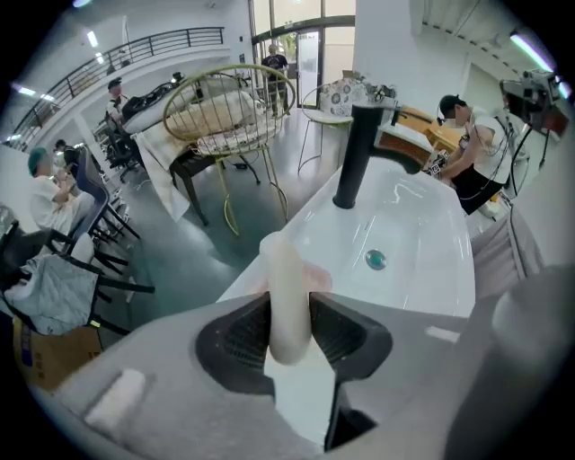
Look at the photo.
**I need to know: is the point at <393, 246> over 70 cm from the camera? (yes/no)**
No.

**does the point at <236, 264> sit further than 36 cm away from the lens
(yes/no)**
Yes.

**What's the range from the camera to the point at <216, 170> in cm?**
126.6 cm.

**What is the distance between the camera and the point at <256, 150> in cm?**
55.6 cm.

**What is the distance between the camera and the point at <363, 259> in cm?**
32.6 cm.

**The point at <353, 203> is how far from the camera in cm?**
26.3 cm.

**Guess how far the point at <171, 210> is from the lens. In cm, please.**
54.7 cm.

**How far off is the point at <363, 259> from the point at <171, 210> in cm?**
83.2 cm.

